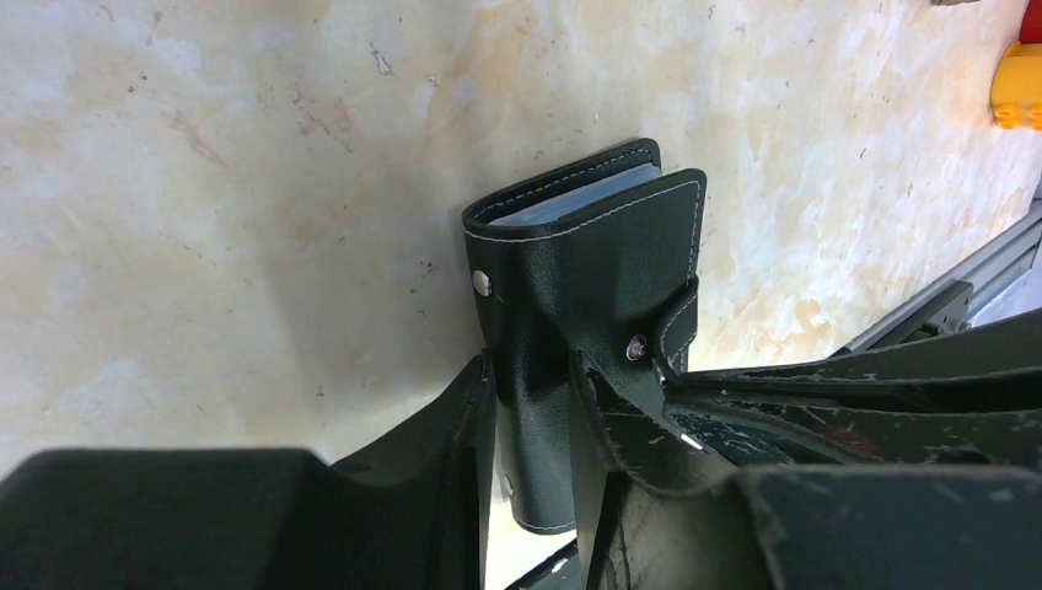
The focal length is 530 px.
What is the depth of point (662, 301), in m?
0.16
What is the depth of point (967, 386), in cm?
9.8
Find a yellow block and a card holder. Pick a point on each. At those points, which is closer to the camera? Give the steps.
Yellow block: pixel (1018, 86), depth ≈ 31.9 cm
Card holder: pixel (578, 263), depth ≈ 13.5 cm
Compare the depths: 13.5 < 31.9
Answer: card holder
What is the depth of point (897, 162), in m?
0.28
